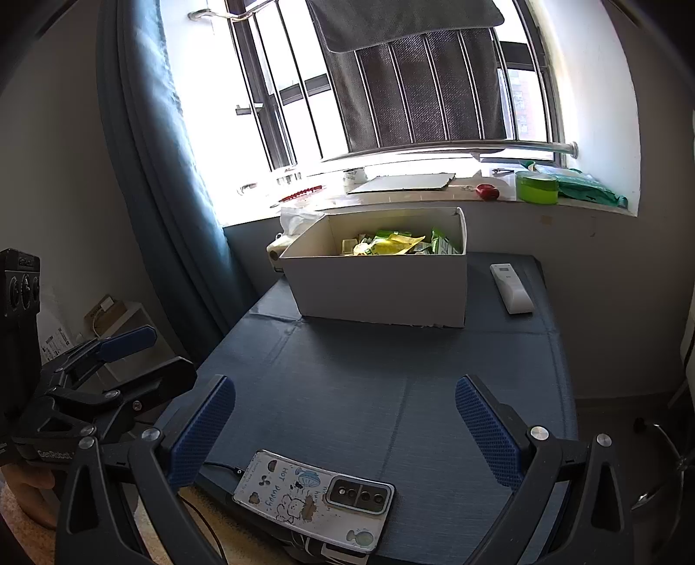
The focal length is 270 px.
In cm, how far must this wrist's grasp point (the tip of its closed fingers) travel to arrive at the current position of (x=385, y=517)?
16.9

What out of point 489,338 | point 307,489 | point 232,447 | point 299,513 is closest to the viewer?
point 299,513

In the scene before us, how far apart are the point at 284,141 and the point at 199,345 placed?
939mm

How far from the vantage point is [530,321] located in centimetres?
33.2

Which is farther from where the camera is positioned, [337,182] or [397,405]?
[337,182]

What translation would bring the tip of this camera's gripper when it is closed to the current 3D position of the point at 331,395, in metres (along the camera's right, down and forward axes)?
(-0.015, 0.084, 0.197)

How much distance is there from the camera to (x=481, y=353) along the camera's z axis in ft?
1.042

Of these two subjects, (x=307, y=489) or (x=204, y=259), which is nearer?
(x=307, y=489)

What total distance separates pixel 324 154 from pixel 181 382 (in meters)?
1.069

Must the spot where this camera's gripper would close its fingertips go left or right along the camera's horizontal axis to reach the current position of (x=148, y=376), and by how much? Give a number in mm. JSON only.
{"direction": "left", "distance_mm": 95}

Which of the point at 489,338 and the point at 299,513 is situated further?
the point at 489,338

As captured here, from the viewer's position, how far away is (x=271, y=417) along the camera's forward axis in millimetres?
313

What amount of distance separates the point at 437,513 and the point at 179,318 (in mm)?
1024

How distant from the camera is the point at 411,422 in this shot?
0.269 m

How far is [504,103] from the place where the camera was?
59.4cm

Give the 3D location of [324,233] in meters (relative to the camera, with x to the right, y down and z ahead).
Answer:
(-0.038, -0.144, 0.562)

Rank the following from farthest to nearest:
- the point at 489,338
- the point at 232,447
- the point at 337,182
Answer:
1. the point at 337,182
2. the point at 489,338
3. the point at 232,447

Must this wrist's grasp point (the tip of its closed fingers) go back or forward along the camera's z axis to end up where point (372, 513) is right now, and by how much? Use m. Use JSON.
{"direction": "forward", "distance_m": 0.055}

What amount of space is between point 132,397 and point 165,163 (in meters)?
0.721

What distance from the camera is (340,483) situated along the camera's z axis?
0.216 meters

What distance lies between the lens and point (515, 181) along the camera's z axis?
1.446ft

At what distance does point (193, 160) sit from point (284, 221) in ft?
1.165

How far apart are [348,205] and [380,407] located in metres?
0.467

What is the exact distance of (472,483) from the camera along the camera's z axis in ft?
0.622

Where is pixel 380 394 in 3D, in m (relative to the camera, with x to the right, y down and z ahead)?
(0.047, 0.114, 0.310)

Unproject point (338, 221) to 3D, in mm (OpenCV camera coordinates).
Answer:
(-9, -171, 564)

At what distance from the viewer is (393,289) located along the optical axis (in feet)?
1.213
